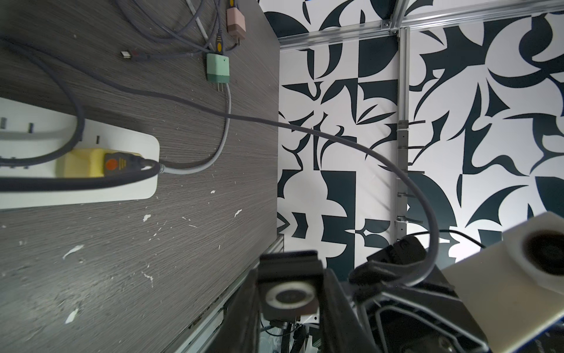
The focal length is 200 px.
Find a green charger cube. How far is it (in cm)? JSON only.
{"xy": [216, 61], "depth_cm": 36.2}
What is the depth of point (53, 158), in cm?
16.1
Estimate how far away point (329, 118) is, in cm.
77.2
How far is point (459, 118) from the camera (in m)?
0.647
